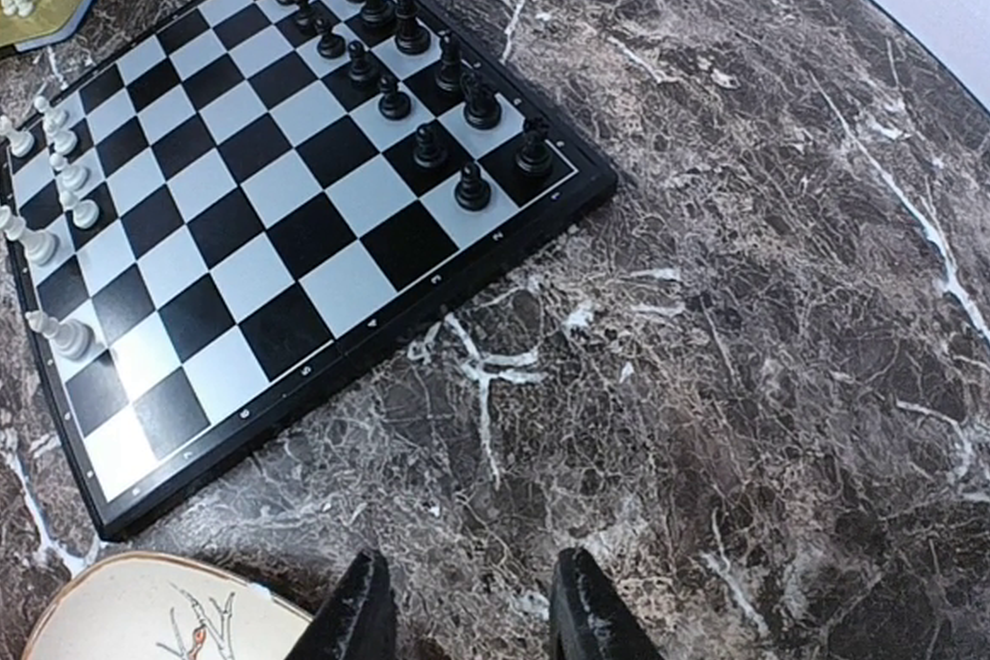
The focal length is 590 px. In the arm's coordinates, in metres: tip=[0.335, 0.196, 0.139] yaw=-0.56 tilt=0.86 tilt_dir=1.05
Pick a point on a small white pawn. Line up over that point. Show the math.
Small white pawn: pixel (70, 336)
Where the gripper would land: (489, 547)
Error right in the picture ~ -0.194 m
Error up in the picture ~ 0.080 m
Picture right, in the arm's axes = (cos(yaw), sin(yaw)) = (cos(-0.56), sin(-0.56)) = (0.847, -0.531)
Picture up, in the arm's axes = (-sin(yaw), cos(yaw)) = (0.531, 0.847)
Move = error right * picture right + error up * picture up = -0.194 * (0.847, -0.531) + 0.080 * (0.531, 0.847) = (-0.122, 0.171) m
New position = tip + move = (0.335, 0.196) + (-0.122, 0.171) = (0.213, 0.367) m
Length of the move = sqrt((-0.122)**2 + 0.171**2) = 0.210 m
Lined up before moving (within 0.02 m)? 0.210 >= 0.02, so no
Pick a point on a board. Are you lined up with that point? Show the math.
Board: pixel (271, 244)
Where the gripper would land: (489, 547)
Error right in the picture ~ -0.094 m
Error up in the picture ~ 0.126 m
Picture right, in the arm's axes = (cos(yaw), sin(yaw)) = (cos(-0.56), sin(-0.56)) = (0.847, -0.531)
Picture up, in the arm's axes = (-sin(yaw), cos(yaw)) = (0.531, 0.847)
Move = error right * picture right + error up * picture up = -0.094 * (0.847, -0.531) + 0.126 * (0.531, 0.847) = (-0.013, 0.157) m
New position = tip + move = (0.335, 0.196) + (-0.013, 0.157) = (0.322, 0.353) m
Length of the move = sqrt((-0.013)**2 + 0.157**2) = 0.158 m
Lined up (within 0.02 m)? 0.158 >= 0.02, so no
